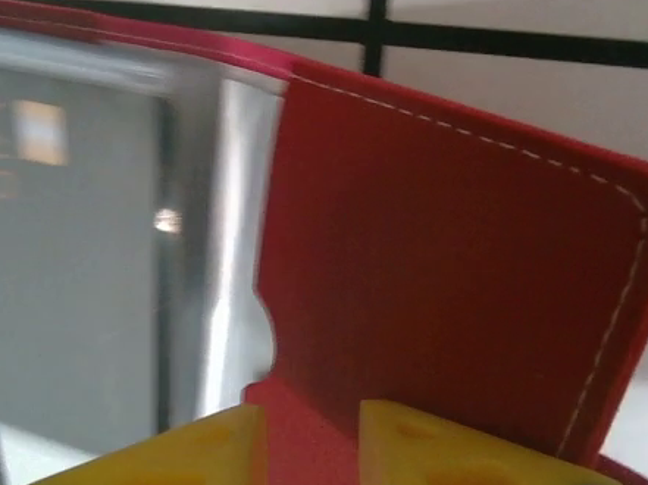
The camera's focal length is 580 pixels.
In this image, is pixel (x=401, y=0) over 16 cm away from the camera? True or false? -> False
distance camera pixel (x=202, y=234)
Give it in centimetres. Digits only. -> 10.5
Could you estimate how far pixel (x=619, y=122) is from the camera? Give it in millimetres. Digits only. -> 91
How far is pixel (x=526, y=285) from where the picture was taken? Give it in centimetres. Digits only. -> 7.4
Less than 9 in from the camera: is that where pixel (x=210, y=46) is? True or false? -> True
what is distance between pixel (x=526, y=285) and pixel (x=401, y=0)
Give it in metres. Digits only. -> 0.049
